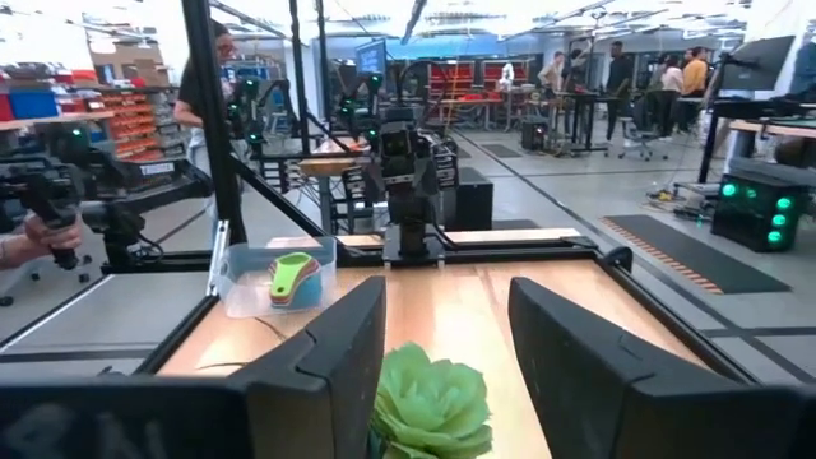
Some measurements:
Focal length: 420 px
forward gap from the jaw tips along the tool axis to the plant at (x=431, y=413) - 9.9 centimeters.
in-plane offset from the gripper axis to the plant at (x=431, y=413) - 0.4 centimeters to the right, 13.6 centimeters down.
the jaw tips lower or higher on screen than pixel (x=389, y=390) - Higher.
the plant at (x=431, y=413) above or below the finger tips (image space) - Below.
